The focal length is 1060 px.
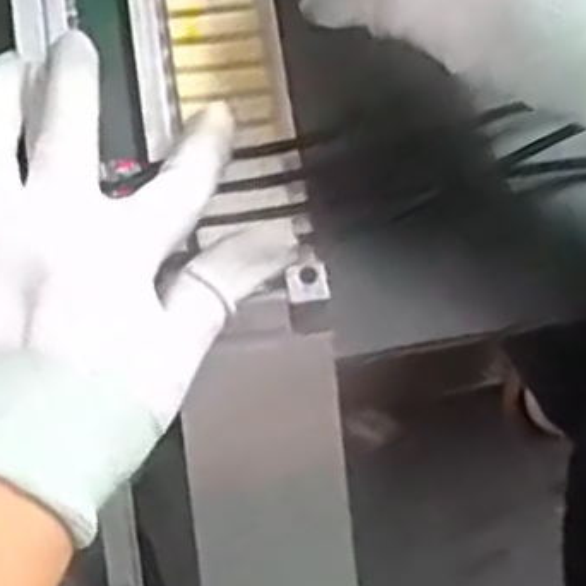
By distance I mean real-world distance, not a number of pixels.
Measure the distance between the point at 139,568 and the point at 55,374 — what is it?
0.098 m

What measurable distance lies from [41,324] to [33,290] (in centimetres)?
1.1

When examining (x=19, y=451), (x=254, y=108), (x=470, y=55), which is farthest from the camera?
(x=254, y=108)

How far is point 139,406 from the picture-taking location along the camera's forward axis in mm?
319

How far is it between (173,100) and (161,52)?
0.070 feet

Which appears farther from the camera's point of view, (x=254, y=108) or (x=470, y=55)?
(x=254, y=108)

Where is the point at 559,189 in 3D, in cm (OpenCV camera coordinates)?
(9.8, -3.8, 41.0)

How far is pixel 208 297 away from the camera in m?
0.345

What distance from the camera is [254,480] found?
373mm

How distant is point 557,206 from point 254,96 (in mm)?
120

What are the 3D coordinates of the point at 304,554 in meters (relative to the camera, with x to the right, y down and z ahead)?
(0.004, 0.093, 0.379)

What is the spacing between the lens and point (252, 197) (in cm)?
37.9

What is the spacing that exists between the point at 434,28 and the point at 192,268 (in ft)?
0.358

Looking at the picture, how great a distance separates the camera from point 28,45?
0.385 metres

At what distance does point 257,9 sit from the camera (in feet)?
1.327

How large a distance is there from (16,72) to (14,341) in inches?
4.46

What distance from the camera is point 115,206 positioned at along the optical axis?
1.145 feet

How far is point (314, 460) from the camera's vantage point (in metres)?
0.374

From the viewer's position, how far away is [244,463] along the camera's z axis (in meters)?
0.373

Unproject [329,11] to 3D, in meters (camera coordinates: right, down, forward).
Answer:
(0.013, -0.099, 0.381)

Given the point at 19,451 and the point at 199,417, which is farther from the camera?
the point at 199,417

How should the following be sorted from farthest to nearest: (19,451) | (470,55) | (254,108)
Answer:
(254,108), (470,55), (19,451)
